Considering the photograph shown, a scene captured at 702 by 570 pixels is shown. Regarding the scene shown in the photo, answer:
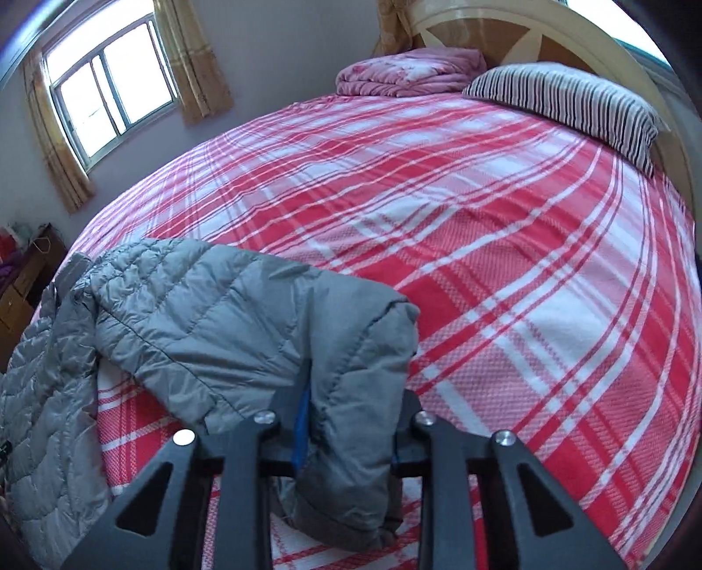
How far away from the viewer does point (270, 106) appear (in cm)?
168.3

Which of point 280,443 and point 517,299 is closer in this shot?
point 280,443

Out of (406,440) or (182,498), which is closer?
(182,498)

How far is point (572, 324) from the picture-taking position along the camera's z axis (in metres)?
0.138

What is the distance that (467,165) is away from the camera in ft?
1.046

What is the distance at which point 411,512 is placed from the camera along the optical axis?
3.96 inches

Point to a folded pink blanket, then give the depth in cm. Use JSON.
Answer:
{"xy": [407, 73], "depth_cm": 65.8}

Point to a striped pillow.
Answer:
[566, 101]

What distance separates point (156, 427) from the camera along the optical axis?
0.156 m

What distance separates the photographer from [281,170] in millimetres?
429

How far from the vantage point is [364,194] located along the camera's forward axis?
30.6cm

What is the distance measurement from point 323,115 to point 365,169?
1.838 ft

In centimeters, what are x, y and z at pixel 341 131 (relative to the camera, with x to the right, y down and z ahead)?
(-0.1, -38.9, 53.5)

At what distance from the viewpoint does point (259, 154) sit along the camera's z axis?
0.563m

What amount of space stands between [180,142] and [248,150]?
5.160 feet

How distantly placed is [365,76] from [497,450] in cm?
121.8

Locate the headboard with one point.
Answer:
[526,26]

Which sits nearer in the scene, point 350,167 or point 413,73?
point 350,167

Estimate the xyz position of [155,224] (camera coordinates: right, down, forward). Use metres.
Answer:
(-0.382, -0.154, 0.439)

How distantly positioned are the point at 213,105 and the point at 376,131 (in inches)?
69.12
